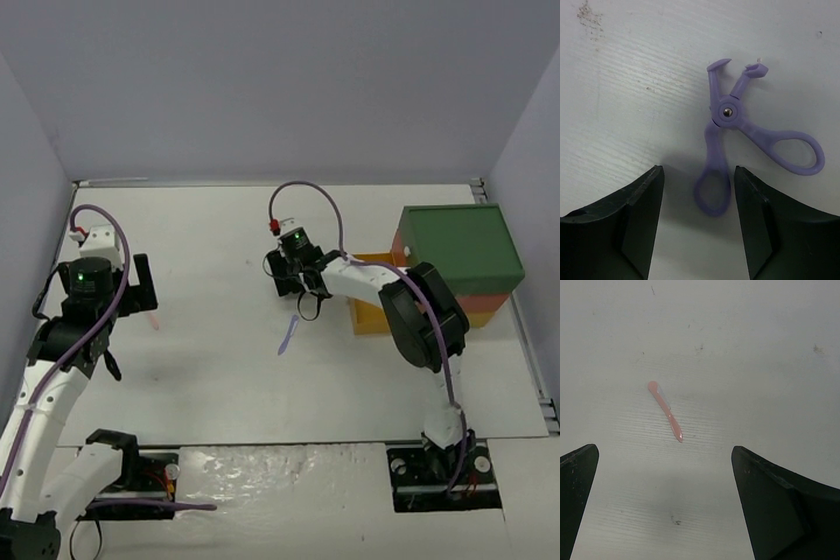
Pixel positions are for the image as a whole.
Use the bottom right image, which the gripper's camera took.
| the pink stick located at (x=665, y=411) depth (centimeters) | 35.5 |
